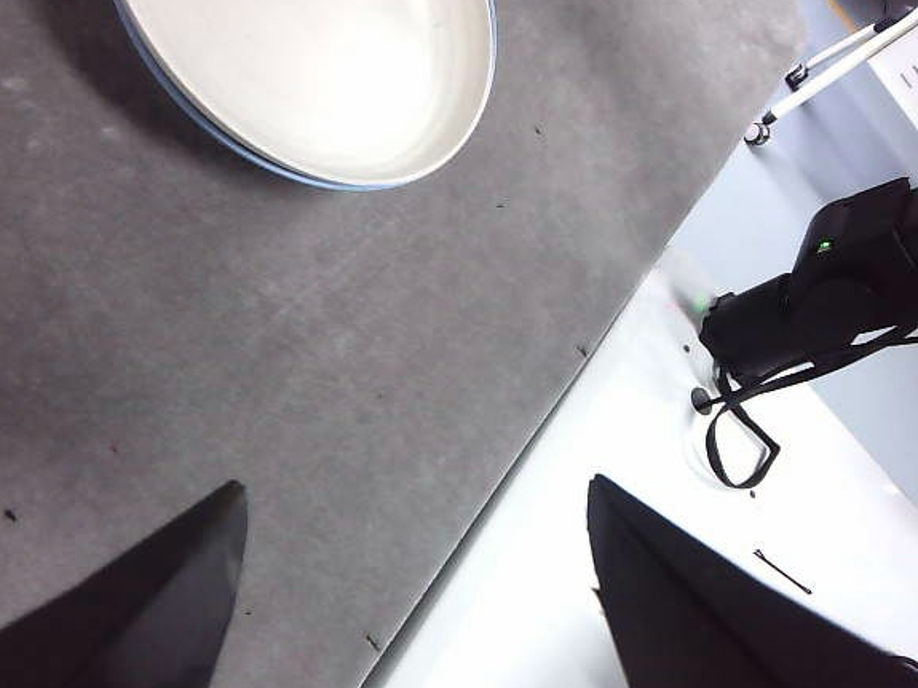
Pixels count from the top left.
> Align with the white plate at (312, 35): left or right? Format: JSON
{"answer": "left"}
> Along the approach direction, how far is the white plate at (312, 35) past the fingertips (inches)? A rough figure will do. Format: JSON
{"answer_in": 13}
